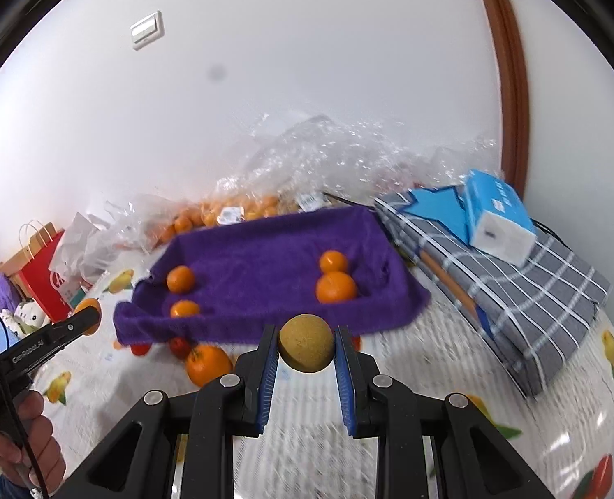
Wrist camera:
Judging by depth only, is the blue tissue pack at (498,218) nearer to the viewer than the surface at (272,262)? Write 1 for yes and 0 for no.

1

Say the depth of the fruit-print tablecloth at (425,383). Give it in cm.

About 17.4 cm

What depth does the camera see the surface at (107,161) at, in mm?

About 503 mm

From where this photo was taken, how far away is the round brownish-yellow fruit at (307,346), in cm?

About 10.1 cm

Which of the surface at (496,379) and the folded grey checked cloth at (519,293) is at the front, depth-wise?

The surface at (496,379)

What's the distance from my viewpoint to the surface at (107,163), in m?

About 0.507 m

